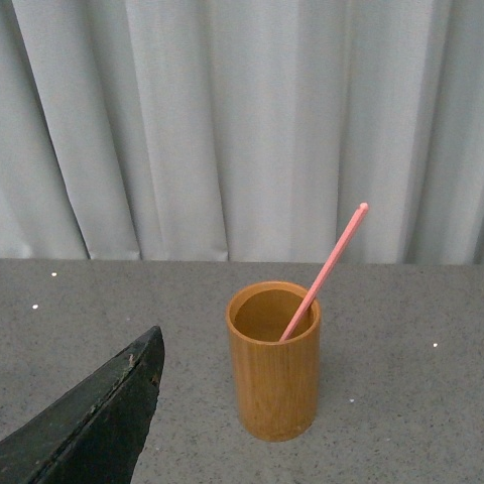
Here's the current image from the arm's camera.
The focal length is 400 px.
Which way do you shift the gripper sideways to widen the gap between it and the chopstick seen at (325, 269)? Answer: left
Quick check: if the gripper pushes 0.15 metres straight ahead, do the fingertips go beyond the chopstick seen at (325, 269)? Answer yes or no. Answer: no
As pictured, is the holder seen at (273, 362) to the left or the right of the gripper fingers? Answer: left
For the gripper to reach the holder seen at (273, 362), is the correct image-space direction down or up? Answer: down
